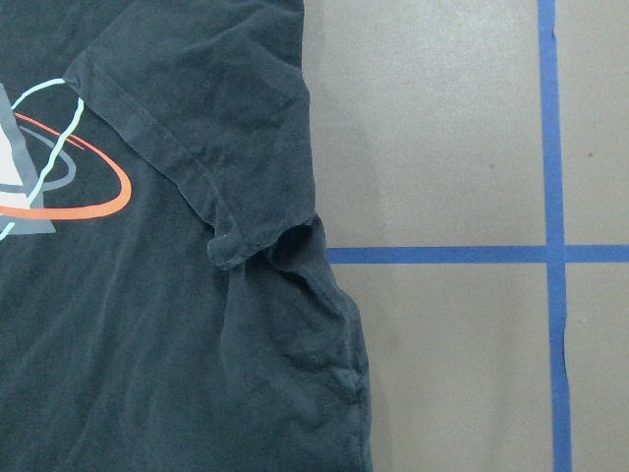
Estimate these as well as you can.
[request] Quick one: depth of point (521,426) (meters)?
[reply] Around 0.253 m.
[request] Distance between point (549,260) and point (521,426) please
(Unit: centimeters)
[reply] Around 9.5 cm.
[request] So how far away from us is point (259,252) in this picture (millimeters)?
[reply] Around 264 mm.
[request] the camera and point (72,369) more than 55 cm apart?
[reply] No.
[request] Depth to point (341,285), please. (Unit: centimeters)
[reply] Around 27.2 cm.
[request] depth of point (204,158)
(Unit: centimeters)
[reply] Around 27.3 cm.
